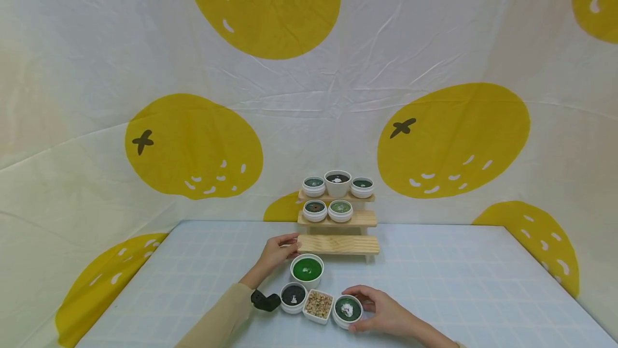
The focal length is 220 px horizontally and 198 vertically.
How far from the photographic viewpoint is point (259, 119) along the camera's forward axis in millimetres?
516

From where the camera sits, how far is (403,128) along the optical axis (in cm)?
51.4

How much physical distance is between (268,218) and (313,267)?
0.256 meters

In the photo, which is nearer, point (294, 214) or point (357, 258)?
point (357, 258)

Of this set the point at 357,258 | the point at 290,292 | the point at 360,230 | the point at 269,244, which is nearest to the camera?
the point at 290,292

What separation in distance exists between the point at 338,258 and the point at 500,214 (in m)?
0.481

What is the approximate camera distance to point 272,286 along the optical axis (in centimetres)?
51.5

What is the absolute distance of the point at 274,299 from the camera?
446 millimetres

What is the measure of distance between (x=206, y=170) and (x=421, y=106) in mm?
551

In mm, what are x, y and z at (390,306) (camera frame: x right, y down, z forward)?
(148, 273, 411)

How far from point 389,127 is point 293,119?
0.222 m

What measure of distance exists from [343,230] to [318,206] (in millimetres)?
159

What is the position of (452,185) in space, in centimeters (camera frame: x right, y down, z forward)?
(37.9, 3.8, 59.7)

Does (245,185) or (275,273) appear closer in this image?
(275,273)

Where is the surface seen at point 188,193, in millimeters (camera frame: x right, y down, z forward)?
(-350, 65, 647)

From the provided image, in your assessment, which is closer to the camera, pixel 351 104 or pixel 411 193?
pixel 351 104

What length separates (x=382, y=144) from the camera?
1.784 feet

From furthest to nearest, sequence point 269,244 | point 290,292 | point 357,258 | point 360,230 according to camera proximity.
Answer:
point 360,230 > point 357,258 > point 269,244 > point 290,292

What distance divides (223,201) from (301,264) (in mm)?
317

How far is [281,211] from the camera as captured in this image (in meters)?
0.686

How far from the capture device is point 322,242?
558mm

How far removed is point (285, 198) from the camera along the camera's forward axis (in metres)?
0.659

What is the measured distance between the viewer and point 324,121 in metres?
0.520
